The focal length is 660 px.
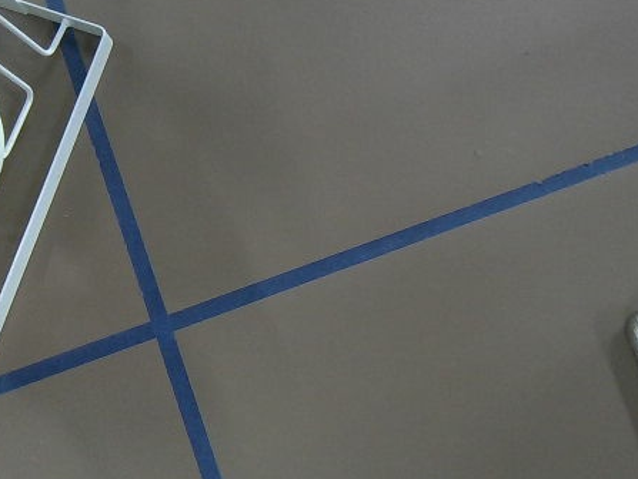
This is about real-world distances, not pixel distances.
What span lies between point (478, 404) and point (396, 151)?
0.500ft

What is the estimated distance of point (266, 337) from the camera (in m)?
0.37

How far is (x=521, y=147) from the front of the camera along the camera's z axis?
39.0cm

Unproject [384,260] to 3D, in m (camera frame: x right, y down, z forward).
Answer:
(0.038, 0.012, 0.380)

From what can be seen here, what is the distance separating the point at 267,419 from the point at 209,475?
0.04 meters

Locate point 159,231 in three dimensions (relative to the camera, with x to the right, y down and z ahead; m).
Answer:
(-0.091, -0.004, 0.384)

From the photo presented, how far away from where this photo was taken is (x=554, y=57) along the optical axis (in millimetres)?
399

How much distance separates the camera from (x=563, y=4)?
404 mm

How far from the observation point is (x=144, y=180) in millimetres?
388

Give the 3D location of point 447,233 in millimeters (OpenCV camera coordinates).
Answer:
(75, -4, 382)

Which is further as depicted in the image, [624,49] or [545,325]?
[624,49]

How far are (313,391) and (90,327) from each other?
0.423 feet

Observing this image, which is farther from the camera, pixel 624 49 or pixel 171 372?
pixel 624 49

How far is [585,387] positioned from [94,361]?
0.901 feet

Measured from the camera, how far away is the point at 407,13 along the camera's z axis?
40.4 centimetres

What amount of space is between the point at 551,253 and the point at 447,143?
88mm

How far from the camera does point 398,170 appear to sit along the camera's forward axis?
0.39m

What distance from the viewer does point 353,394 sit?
369 millimetres

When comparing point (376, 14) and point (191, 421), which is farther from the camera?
point (376, 14)

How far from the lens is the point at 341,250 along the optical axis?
381 millimetres

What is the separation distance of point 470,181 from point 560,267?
2.83 inches
